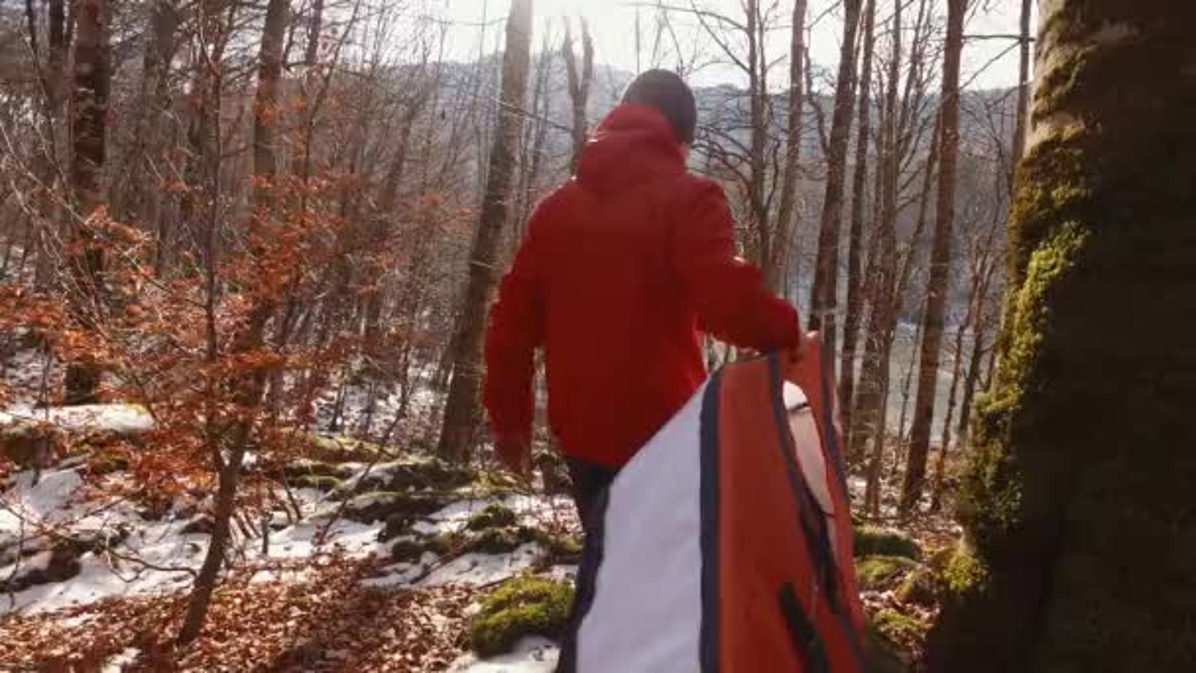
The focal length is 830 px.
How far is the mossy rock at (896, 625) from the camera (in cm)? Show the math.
Opposite edges: (872, 617), (924, 638)
Real span ≈ 22.1 cm
Span in pixels = √((924 − 872)² + (638 − 617)²) = 56 px
Distance = focal length × real span / span in pixels = 830 × 22.1 / 56 = 327.6 cm
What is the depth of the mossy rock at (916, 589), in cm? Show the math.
Opposite edges: (896, 589), (940, 589)
Real span ≈ 20.2 cm
Span in pixels = 940 − 896 = 44 px
Distance = focal length × real span / span in pixels = 830 × 20.2 / 44 = 381.0 cm
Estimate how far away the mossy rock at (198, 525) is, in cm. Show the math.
Opposite edges: (181, 527), (212, 526)
Real span ≈ 30.6 cm
Span in pixels = √((212 − 181)² + (527 − 526)²) = 31 px
Distance = focal length × real span / span in pixels = 830 × 30.6 / 31 = 819.3 cm
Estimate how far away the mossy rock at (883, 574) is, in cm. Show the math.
Opposite edges: (857, 569), (916, 566)
Real span ≈ 32.0 cm
Span in pixels = √((916 − 857)² + (569 − 566)²) = 59 px
Distance = focal length × real span / span in pixels = 830 × 32.0 / 59 = 450.2 cm
